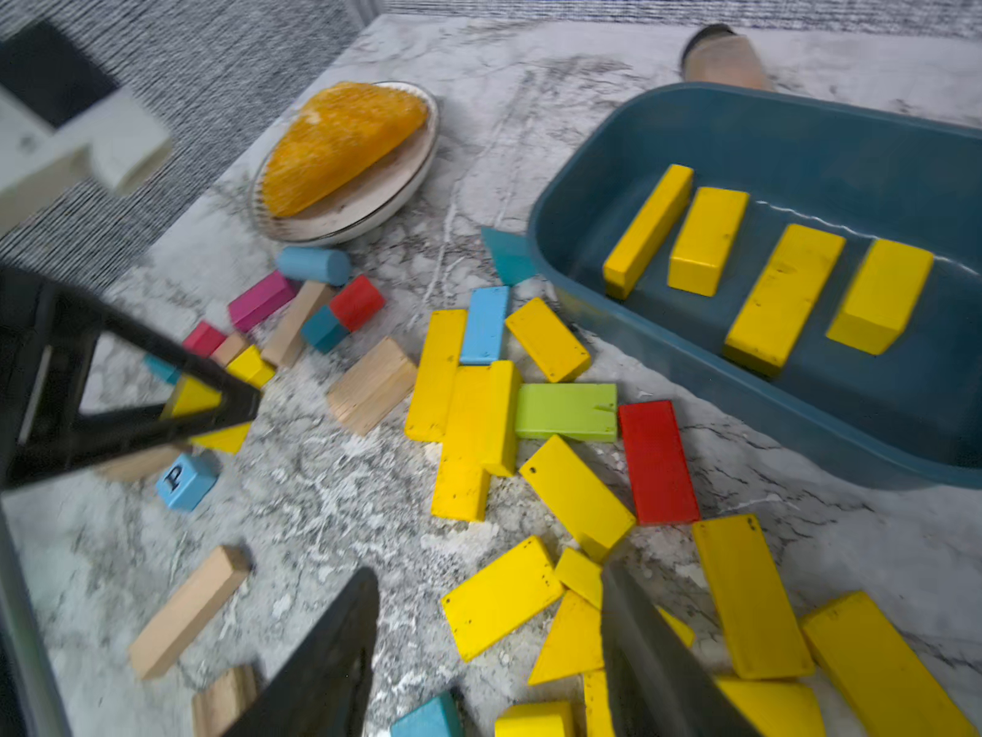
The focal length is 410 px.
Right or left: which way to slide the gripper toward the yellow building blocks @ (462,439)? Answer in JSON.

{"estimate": "left"}

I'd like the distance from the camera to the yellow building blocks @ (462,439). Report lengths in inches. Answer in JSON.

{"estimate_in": 10.2}

